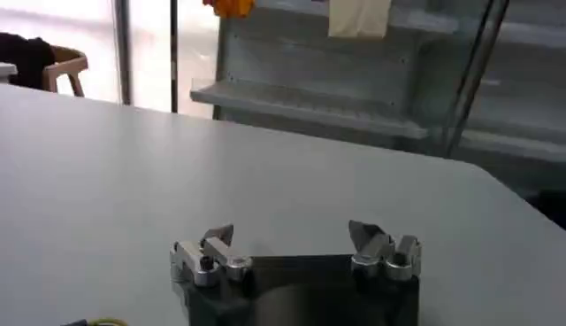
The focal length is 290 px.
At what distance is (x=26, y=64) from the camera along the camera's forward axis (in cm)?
156.7

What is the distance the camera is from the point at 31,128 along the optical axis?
42.2 centimetres

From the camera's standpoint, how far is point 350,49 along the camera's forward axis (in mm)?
1345

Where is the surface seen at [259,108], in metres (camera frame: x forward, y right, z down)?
(1.110, -0.102, -0.227)

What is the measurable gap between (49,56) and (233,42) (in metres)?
1.095

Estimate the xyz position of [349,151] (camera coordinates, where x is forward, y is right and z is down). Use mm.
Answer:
(521, 113, -30)

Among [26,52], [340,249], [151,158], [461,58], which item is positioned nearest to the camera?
[340,249]

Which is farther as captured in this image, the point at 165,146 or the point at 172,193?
the point at 165,146

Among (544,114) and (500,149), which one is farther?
(544,114)

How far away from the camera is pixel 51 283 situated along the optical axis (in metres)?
0.189

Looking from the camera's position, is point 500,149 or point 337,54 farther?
point 337,54

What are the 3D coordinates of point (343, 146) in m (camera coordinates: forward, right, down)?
(0.544, 0.106, -0.041)

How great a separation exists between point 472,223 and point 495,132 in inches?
51.37

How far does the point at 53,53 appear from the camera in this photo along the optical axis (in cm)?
166.3

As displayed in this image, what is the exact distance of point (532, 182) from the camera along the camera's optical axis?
1413 millimetres

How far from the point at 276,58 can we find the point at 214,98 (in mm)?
442

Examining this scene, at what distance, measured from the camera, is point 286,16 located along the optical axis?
132.9cm

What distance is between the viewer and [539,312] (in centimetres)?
22.3

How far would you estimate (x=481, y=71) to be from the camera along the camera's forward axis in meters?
0.901

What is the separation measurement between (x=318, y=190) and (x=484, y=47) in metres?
0.847

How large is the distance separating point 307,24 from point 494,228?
123.8 centimetres

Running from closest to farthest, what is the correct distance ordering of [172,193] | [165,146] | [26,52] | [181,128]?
[172,193], [165,146], [181,128], [26,52]

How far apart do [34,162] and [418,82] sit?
140.1cm
